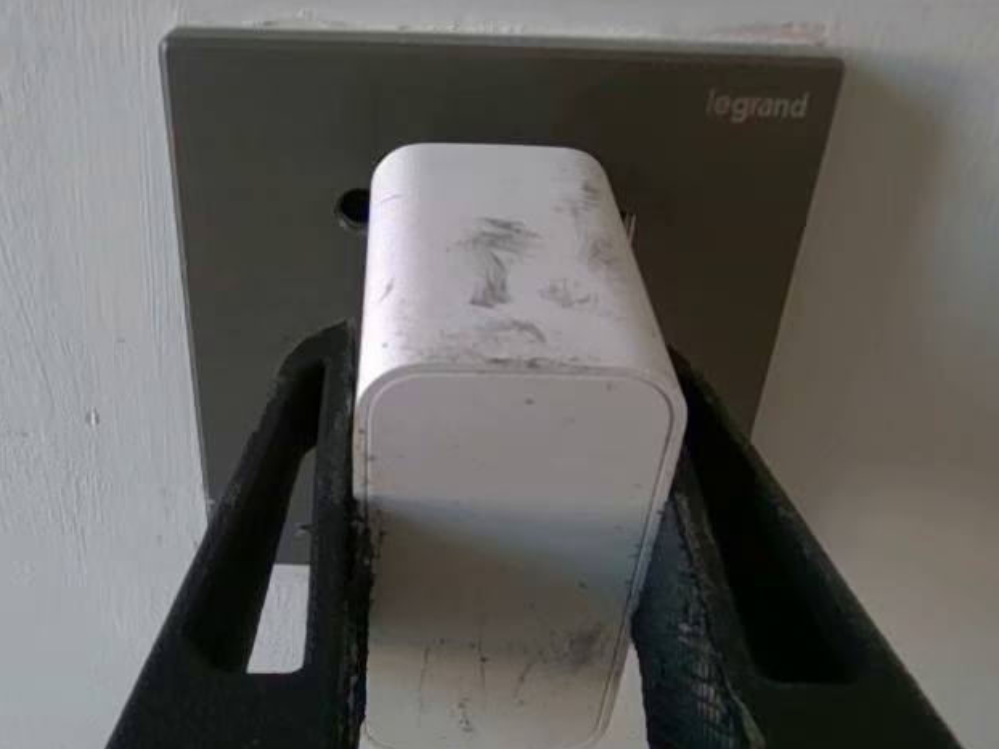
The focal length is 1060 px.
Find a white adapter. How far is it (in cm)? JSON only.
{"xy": [517, 460], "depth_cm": 9.9}
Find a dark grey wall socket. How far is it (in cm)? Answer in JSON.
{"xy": [750, 219], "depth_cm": 15.0}
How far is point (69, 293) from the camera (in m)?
0.169
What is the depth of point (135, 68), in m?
0.150
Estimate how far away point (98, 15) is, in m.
0.146
